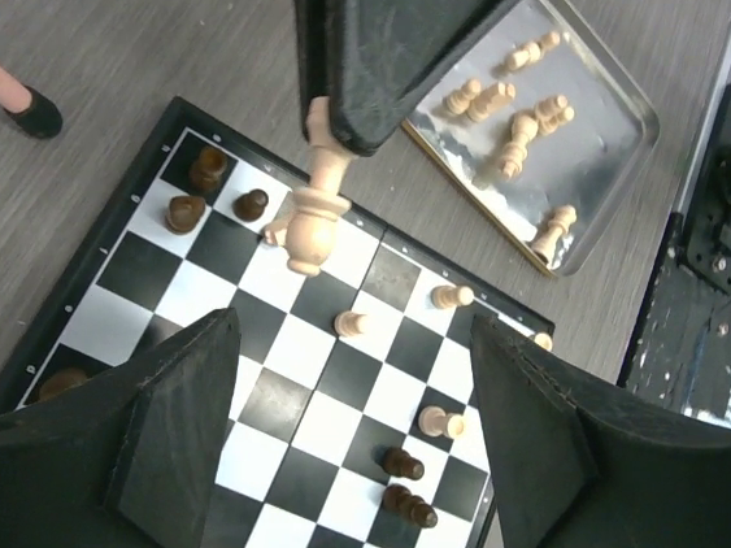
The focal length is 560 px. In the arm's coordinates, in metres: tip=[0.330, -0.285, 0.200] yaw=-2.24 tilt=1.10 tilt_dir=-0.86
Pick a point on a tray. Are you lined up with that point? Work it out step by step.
Tray: at (608, 137)
Spot straight below the gripper: (238, 345)
Gap right in the image ≈ 0.288 m
Gap up in the image ≈ 0.170 m
Image right, in the arm's axes = (cos(yaw), sin(yaw)) = (cos(-2.24), sin(-2.24)) = (-0.620, -0.784)
Image up, in the arm's axes = (-sin(yaw), cos(yaw)) = (0.784, -0.620)
Move = gap right × image right + gap up × image up = 0.288 × (-0.620, -0.784) + 0.170 × (0.784, -0.620) = (-0.045, -0.331) m
Goal = tip + move = (0.330, -0.285) + (-0.045, -0.331) = (0.285, -0.616) m
Distance to move = √((-0.045)² + (-0.331)²) = 0.334 m
Lined up (within 0.02 m)? 0.334 ≥ 0.02, so no
